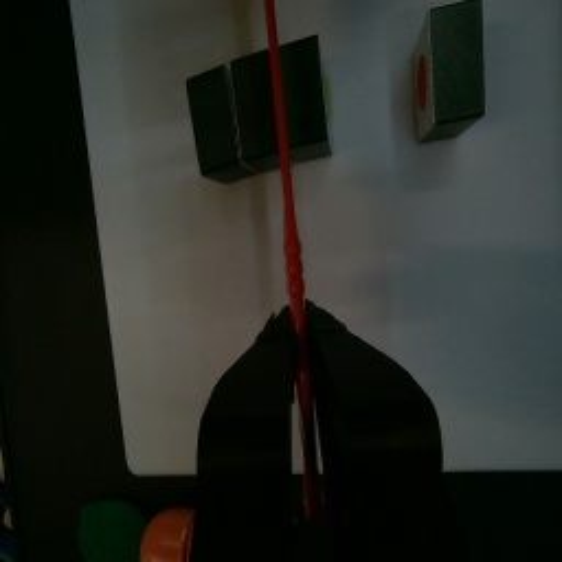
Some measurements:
Please identify which of the surface at (36, 271) and the surface at (365, 293) is nearest the camera.
(1) the surface at (365, 293)
(2) the surface at (36, 271)
Answer: 1
What is the Euclidean distance between the surface at (148, 45) and the surface at (218, 143)?
(1) 49mm
(2) 94mm
(3) 179mm
(4) 26mm
Answer: 2
Would the surface at (148, 45) be farther from the viewpoint than the surface at (218, 143)?
(1) Yes
(2) No
Answer: 1
Looking at this photo, what's the depth of the surface at (369, 253)?
(1) 319mm
(2) 195mm
Answer: 2
Camera distance of the surface at (343, 312)?
(1) 201mm
(2) 123mm
Answer: 1
How far from the surface at (499, 141) is the surface at (365, 293)?
(1) 91mm
(2) 196mm
Answer: 1
What's the range from the camera to the surface at (499, 141)?
(1) 355mm
(2) 178mm
Answer: 2
